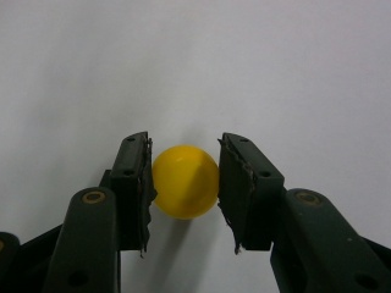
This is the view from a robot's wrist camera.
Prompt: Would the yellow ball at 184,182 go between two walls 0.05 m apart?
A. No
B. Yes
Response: B

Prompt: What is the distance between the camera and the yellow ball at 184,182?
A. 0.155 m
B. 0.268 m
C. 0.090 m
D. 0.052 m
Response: C

